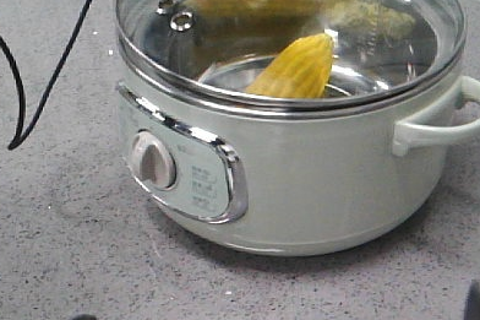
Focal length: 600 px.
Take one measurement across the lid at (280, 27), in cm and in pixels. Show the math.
Actual size ≈ 22.8 cm
Edge pixels: (119, 32), (464, 23)
Size in the image = √((464 − 119)² + (32 − 23)²) = 345 px
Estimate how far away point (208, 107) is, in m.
0.34
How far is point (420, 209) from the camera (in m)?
0.47
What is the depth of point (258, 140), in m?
0.34
